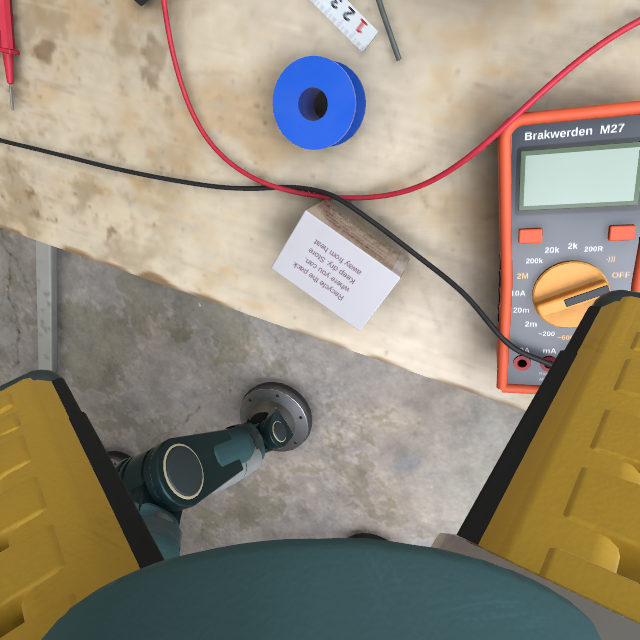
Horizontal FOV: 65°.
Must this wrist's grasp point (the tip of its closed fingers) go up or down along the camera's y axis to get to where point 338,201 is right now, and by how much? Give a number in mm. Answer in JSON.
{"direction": "up", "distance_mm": 93}

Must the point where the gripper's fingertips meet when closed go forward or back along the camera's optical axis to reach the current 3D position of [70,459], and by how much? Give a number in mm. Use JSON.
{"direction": "back", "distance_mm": 32}

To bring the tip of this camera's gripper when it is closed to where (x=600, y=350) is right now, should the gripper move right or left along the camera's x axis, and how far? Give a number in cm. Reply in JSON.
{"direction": "right", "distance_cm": 4.7}

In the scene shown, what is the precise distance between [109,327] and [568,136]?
24.39 inches

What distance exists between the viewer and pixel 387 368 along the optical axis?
600mm

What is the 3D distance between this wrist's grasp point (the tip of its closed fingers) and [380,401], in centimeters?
51.4

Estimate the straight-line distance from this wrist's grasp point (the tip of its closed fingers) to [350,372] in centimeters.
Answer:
50.3

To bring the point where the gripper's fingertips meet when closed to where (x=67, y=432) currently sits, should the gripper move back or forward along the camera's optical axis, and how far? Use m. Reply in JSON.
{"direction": "back", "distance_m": 0.024}

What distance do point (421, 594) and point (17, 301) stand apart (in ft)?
2.71

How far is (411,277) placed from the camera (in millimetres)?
344

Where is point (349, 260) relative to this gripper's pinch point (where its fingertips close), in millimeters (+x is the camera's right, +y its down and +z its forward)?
(17, -51, 188)

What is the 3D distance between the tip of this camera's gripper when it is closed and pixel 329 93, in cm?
22.3

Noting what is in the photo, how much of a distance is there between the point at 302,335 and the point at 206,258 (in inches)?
9.83

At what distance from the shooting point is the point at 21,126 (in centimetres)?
39.0

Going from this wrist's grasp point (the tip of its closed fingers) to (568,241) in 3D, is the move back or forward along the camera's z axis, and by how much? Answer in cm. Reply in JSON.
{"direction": "forward", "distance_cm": 15.7}

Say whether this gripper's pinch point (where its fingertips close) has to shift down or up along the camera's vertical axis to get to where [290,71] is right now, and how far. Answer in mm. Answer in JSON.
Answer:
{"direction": "up", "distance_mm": 158}

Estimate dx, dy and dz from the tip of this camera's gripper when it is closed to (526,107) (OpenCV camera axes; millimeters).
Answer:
(103, -122, 138)

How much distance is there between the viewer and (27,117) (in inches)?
15.17

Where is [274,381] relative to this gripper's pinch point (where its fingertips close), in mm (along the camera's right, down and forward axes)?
(-60, 64, 537)

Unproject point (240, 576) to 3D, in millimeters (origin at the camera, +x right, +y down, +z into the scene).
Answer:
(-7, 21, 42)
